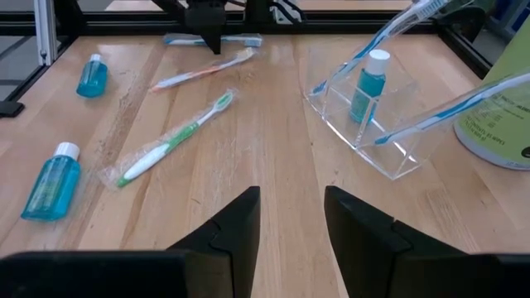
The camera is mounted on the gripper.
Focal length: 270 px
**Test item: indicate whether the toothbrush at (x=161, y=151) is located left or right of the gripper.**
left

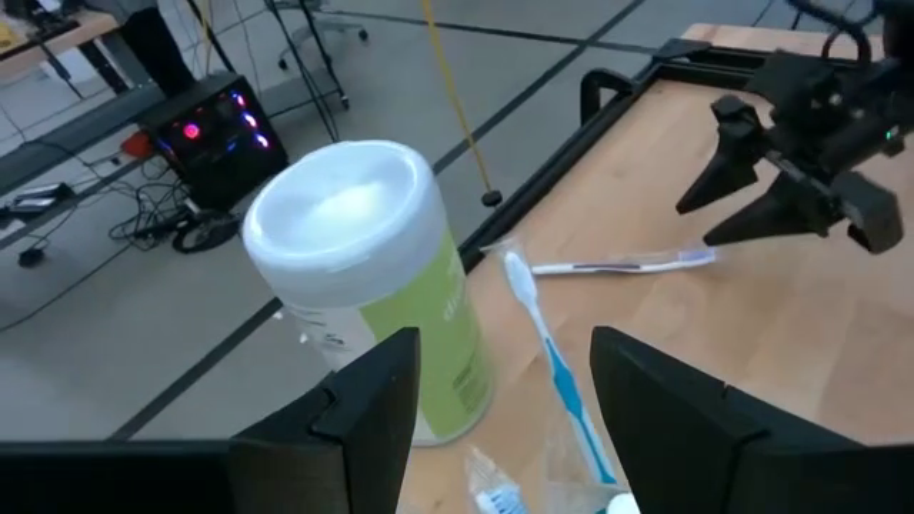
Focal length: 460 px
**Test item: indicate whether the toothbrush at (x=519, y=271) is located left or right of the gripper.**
right

